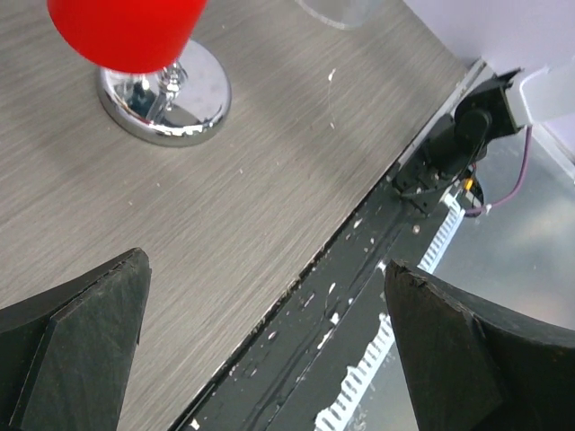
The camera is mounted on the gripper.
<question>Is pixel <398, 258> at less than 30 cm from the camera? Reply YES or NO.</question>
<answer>NO</answer>
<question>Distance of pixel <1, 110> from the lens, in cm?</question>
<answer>35.8 cm</answer>
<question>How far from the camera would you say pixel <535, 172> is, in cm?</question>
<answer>69.6 cm</answer>
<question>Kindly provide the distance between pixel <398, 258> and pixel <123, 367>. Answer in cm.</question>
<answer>41.7 cm</answer>
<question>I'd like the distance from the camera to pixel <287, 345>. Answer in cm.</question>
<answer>39.7 cm</answer>
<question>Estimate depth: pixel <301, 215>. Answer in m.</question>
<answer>0.460 m</answer>
